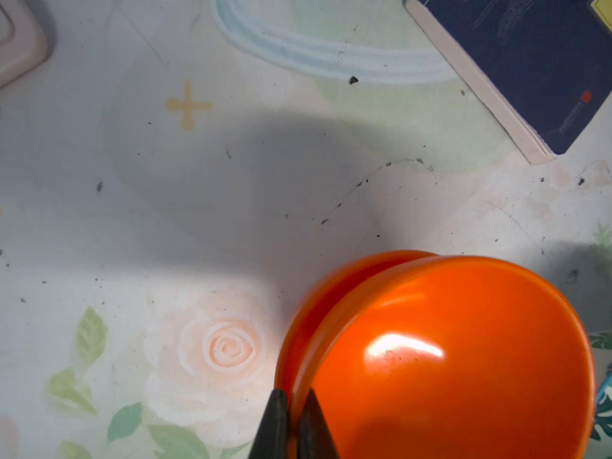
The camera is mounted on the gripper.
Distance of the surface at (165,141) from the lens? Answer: 5.4 inches
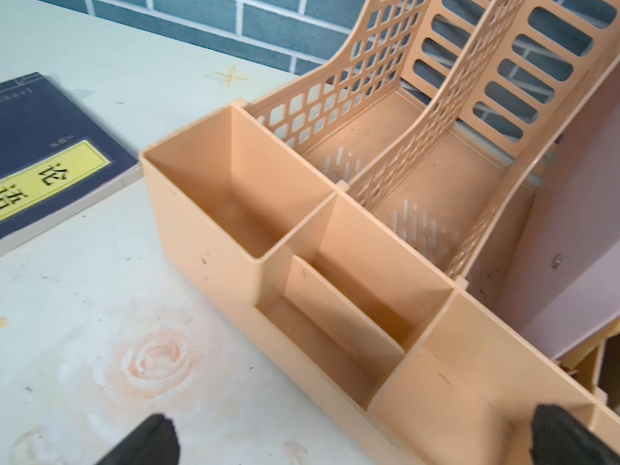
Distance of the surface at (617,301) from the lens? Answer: 5.6 inches
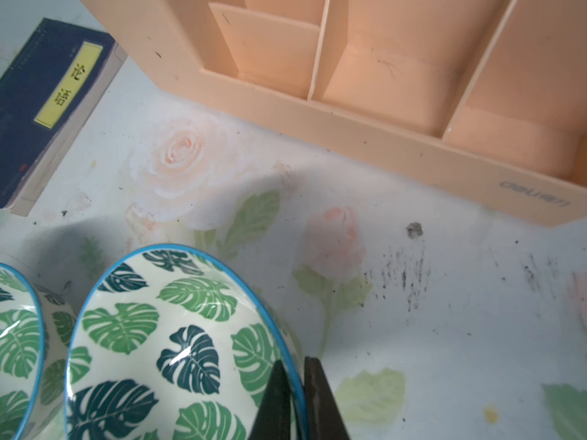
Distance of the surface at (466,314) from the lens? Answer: 6.1 inches
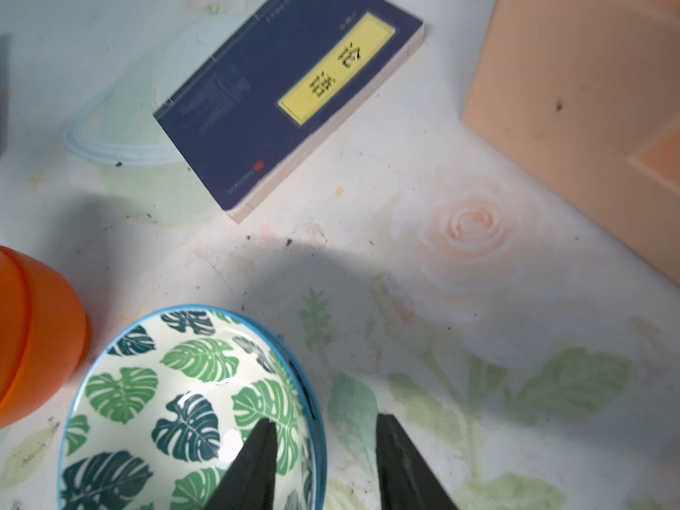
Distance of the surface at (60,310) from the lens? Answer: 6.4 inches
